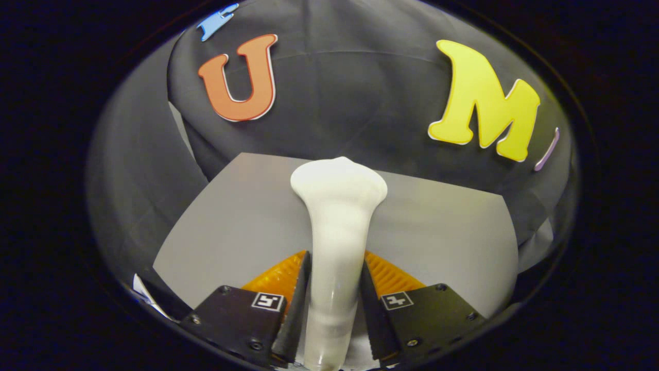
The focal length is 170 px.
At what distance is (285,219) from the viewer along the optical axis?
0.472 ft

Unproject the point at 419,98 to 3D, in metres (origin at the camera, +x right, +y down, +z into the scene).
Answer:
(0.165, -0.198, 0.243)

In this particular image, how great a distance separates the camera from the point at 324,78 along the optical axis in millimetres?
246

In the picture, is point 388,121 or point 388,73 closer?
point 388,73

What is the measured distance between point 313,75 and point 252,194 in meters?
0.271

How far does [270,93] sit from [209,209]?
0.298 metres

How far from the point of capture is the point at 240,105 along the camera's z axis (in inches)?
12.37

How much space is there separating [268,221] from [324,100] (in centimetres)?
27.9

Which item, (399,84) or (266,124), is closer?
(399,84)

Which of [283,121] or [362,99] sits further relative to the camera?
[283,121]

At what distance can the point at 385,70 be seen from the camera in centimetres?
21.3

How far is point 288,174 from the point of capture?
0.625 feet

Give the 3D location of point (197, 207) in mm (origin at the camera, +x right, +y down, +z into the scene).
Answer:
(-170, 29, 152)

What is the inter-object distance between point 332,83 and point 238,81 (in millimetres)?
235

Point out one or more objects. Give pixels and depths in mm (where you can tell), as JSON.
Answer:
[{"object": "grey table", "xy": [438, 232], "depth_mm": 139}, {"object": "white garment steamer", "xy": [337, 216]}, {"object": "small white scrap", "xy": [141, 291]}, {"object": "black cloth wall", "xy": [334, 93], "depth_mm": 270}]

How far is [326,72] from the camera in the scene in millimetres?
236

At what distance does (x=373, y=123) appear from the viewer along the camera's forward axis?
31.1 cm

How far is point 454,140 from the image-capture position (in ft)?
0.962
